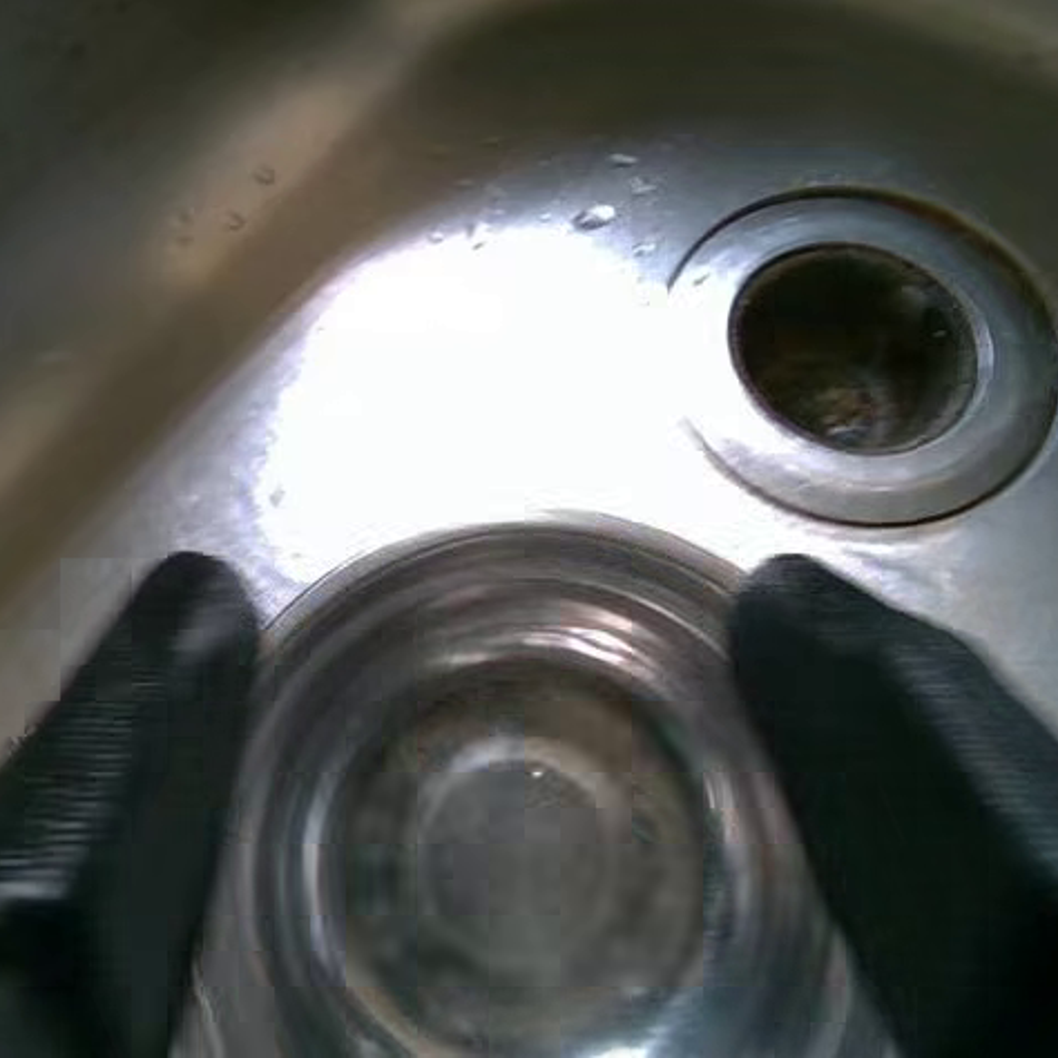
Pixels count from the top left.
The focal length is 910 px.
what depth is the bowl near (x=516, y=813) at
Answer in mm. Estimated at 174 mm.
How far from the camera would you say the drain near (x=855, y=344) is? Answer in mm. The drain near (x=855, y=344) sits about 240 mm away.
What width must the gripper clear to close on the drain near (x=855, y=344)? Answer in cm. I'd put it at 8.9 cm.
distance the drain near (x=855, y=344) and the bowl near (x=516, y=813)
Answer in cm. Somewhere around 15.5 cm.
